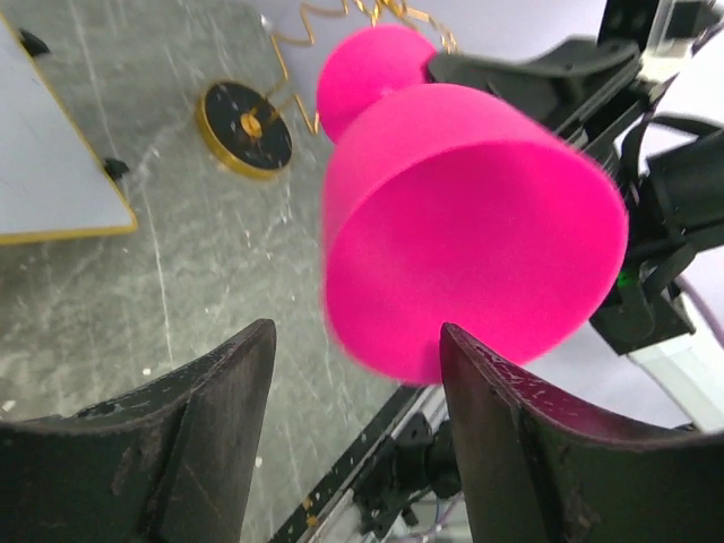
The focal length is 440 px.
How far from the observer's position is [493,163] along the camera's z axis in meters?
0.157

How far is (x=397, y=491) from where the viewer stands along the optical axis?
61.4 centimetres

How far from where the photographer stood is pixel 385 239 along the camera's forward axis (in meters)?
0.169

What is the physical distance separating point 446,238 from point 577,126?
0.142 metres

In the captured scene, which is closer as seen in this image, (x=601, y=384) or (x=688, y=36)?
(x=688, y=36)

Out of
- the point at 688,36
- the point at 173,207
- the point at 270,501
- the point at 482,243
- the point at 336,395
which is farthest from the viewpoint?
the point at 336,395

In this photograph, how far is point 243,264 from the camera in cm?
57.5

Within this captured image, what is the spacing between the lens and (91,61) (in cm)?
51.6

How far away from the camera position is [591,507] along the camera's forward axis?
6.0cm

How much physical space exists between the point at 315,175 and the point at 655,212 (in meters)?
0.545

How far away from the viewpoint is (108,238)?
0.459m

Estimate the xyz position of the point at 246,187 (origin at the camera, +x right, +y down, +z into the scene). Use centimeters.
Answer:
(-16.3, -12.3, 62.6)

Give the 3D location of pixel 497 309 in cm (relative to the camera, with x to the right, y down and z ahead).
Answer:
(5.1, 1.3, 16.5)

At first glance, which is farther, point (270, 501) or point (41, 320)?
point (270, 501)

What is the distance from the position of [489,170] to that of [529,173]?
0.016m

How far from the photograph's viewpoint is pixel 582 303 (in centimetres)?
14.2

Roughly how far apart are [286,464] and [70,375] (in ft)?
0.827

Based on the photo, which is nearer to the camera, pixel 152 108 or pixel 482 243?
pixel 482 243

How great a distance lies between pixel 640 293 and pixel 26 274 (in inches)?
20.01

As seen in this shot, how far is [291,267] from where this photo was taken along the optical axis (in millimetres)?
637

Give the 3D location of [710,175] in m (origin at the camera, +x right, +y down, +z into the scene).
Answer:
(0.218, -0.061, 0.273)

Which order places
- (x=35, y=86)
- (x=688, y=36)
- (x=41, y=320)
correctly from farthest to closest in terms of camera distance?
(x=35, y=86) → (x=41, y=320) → (x=688, y=36)

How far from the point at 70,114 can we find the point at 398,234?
477mm
